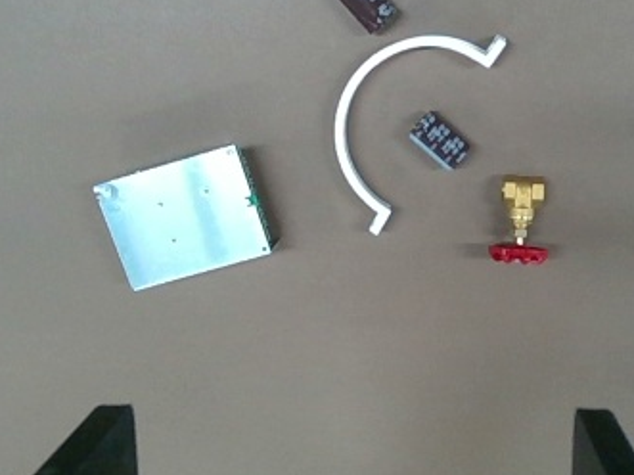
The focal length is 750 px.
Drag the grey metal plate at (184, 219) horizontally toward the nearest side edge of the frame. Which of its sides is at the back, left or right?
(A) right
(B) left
(A)
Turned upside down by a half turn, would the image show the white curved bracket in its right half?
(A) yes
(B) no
(B)
